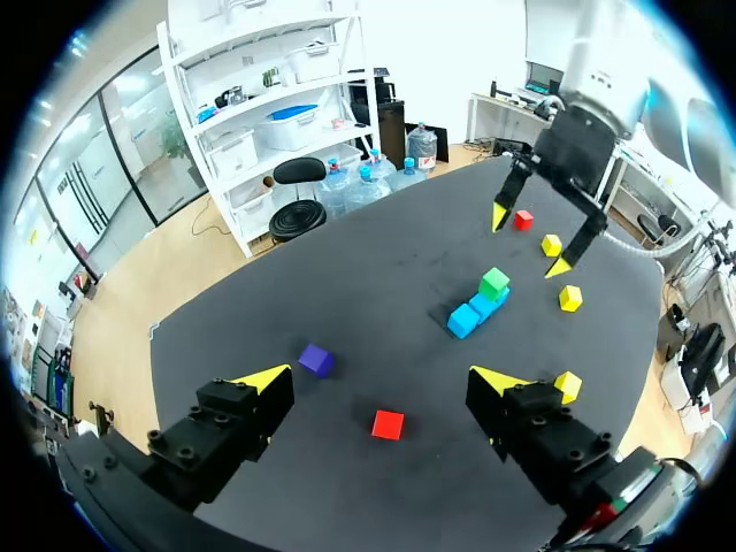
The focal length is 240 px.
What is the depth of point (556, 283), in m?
0.351
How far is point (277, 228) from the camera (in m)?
1.101
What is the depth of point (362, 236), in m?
0.451
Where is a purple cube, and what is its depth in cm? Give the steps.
Location: (316, 360)
Opposite edges: (302, 350), (331, 370)
Apparent size = √((331 - 302)² + (370 - 350)²) = 35 px
Real size ≈ 4.4 cm
Distance = focal length · real size / apparent size = 240 · 4.4 / 35 = 30.2 cm
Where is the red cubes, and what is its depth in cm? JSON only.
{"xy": [389, 426], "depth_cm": 22.4}
